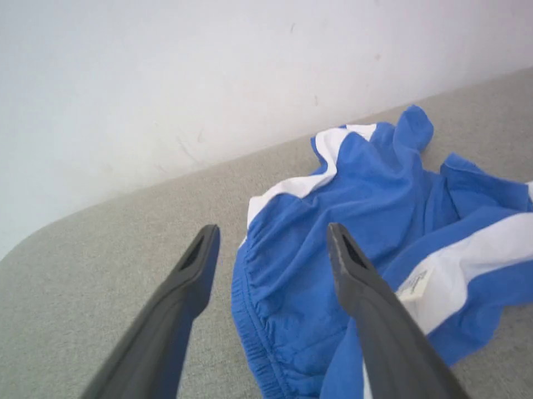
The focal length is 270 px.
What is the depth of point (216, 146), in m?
0.55
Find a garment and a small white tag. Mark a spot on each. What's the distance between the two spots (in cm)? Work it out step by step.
Garment: pixel (500, 236), depth ≈ 16.5 cm
Small white tag: pixel (411, 290), depth ≈ 16.3 cm
Gap in the image plane ≈ 6.6 cm
Depth gap = 16.5 - 16.3 = 0.2 cm
Total distance = √(gap in the image plane² + depth gap²) = √(6.6² + 0.2²) = 6.6 cm
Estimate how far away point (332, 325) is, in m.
0.18
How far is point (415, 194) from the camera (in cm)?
22.3
